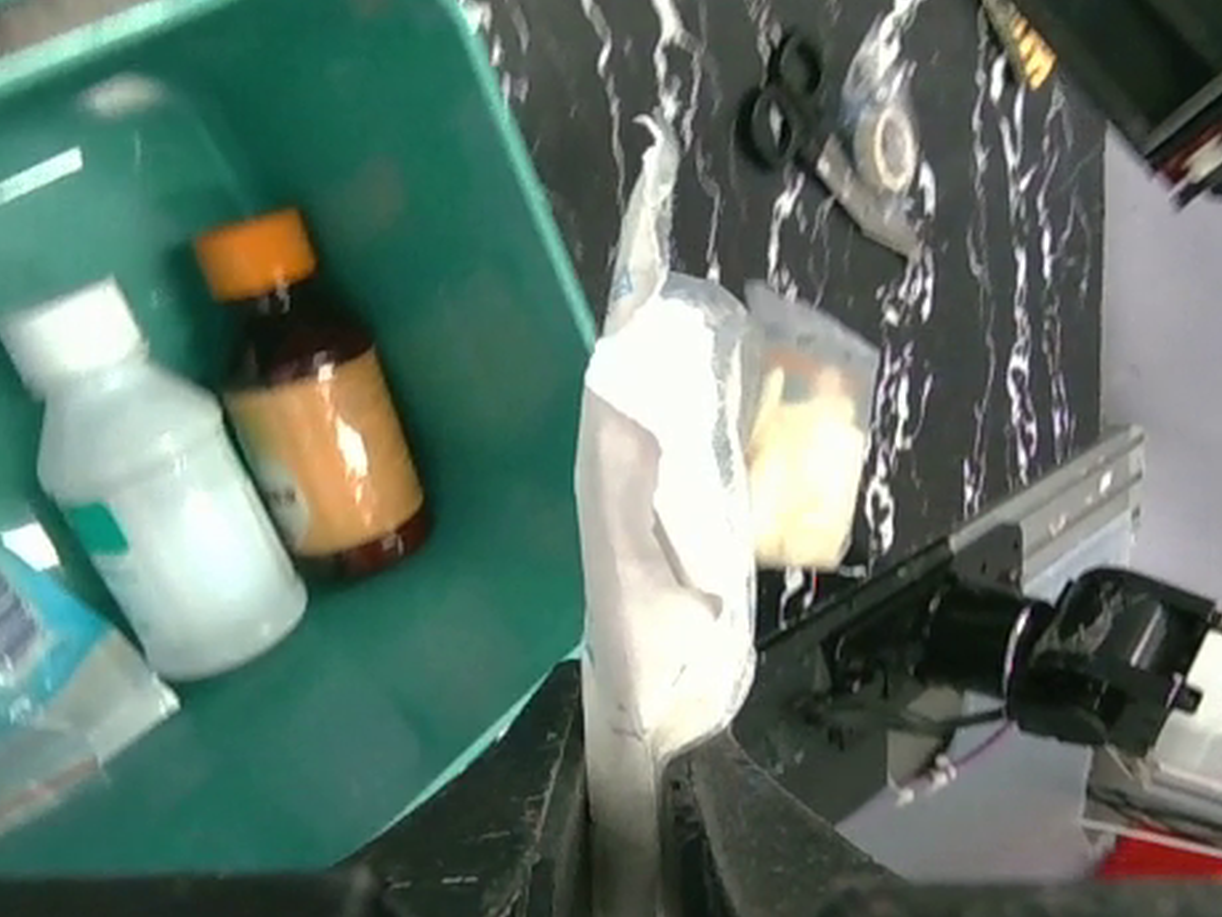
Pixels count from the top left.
Determine the physical width of the brown bottle at <306, 400>.
[a] 42 millimetres
[b] 22 millimetres
Answer:
[a] 42 millimetres
Compute the norm of the vector from the white bottle at <142, 469> to the brown bottle at <306, 400>.
[a] 46 millimetres
[b] 69 millimetres
Answer:
[a] 46 millimetres
Do you know how wide the white bottle at <142, 469> is?
[a] 41 millimetres
[b] 80 millimetres
[c] 21 millimetres
[d] 11 millimetres
Answer:
[a] 41 millimetres
How long is the brown bottle at <306, 400> in actual size?
[a] 49 millimetres
[b] 100 millimetres
Answer:
[b] 100 millimetres
